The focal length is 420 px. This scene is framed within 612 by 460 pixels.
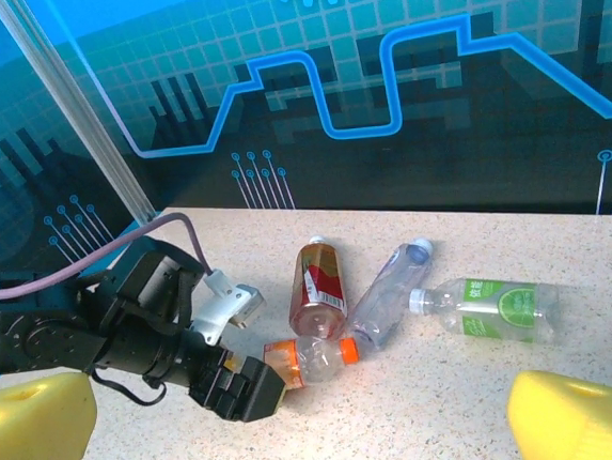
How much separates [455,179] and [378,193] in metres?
0.13

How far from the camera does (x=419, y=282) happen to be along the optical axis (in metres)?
0.56

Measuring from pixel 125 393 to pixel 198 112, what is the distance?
530 millimetres

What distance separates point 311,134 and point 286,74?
106mm

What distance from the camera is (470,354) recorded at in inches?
19.14

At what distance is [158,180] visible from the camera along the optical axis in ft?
3.15

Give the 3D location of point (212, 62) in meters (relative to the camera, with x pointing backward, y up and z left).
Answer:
(-0.705, 0.283, 0.159)

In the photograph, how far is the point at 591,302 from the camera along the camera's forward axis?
1.622 ft

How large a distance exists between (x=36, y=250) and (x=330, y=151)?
2.049 ft

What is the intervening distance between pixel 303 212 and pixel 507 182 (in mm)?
361

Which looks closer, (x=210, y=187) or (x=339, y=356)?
(x=339, y=356)

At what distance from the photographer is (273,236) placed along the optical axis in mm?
785

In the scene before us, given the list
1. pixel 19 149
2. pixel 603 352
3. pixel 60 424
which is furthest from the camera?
pixel 19 149

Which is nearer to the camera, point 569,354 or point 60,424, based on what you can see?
point 60,424

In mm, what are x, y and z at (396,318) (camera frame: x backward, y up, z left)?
(-519, -109, -112)

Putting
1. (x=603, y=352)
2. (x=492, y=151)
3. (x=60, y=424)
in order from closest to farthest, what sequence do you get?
(x=60, y=424) < (x=603, y=352) < (x=492, y=151)

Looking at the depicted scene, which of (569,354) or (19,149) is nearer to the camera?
(569,354)

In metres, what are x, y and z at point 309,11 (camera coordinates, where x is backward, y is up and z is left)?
(-0.591, 0.307, -0.004)

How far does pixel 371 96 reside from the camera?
0.63 metres

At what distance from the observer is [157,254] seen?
0.35 metres

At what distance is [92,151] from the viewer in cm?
92.4

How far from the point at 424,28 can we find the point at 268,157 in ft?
1.15

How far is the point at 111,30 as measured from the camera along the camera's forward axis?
743mm
